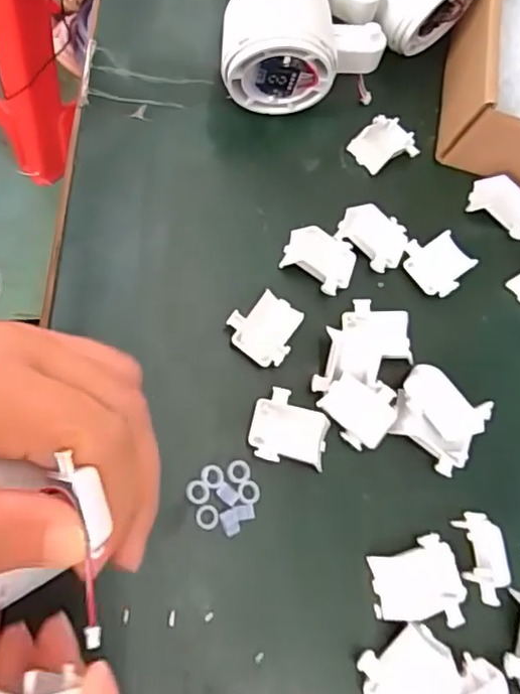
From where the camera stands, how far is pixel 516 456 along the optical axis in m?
0.294

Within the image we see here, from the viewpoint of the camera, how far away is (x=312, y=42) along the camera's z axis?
26.0 cm

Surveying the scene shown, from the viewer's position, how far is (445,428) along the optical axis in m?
0.282

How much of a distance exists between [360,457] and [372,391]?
0.029m

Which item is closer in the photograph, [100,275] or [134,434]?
[134,434]

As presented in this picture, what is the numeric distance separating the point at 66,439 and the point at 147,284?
119 mm

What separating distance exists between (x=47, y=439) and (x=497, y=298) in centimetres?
23.6

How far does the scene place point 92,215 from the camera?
0.910 feet

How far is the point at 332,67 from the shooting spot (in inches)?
11.07

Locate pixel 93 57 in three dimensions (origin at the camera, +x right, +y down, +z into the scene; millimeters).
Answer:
(-95, -167, 292)

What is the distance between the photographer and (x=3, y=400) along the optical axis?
16.8 cm

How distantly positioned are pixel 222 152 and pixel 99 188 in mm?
72

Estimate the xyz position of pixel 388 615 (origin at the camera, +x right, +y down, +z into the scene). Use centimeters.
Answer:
(4.5, 9.5, 26.7)

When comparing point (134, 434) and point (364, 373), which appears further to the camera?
point (364, 373)

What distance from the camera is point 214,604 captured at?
0.836 ft

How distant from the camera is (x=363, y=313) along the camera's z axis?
0.289m

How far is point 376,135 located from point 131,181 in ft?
0.461

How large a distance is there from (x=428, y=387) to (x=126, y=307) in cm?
14.2

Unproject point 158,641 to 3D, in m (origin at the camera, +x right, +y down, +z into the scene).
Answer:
(-0.042, 0.103, 0.247)

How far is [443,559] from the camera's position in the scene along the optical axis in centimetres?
27.2
